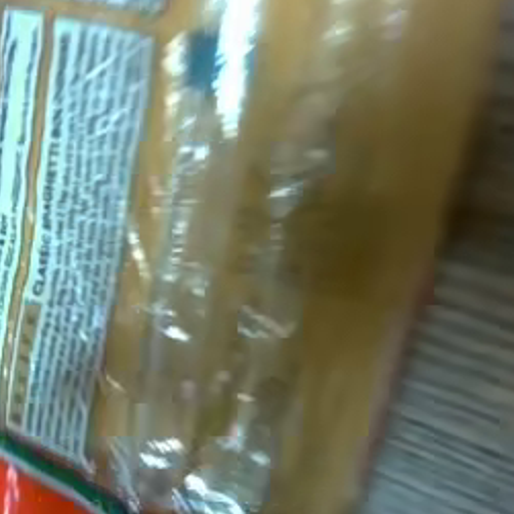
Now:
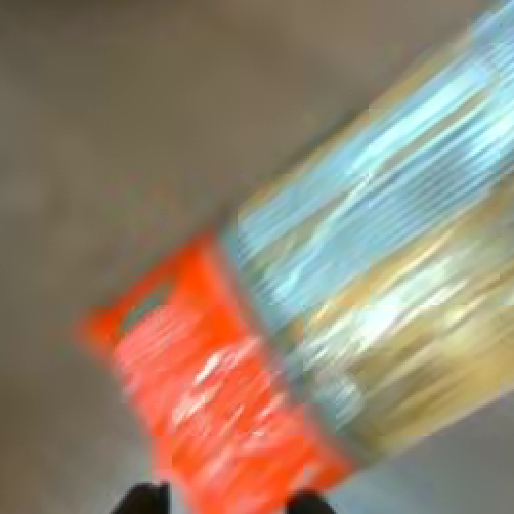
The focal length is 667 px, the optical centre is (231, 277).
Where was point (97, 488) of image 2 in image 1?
out of view
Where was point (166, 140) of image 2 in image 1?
out of view
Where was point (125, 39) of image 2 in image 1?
out of view
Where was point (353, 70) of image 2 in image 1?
out of view
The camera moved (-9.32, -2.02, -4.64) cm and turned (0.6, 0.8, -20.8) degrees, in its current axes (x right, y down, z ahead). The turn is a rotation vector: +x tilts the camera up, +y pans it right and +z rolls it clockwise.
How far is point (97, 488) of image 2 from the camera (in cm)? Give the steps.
Same point in image 1: out of view, so can't triangulate
Estimated depth: about 24.3 cm
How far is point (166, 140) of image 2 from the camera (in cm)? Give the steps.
Same point in image 1: out of view, so can't triangulate
Estimated depth: about 22.7 cm
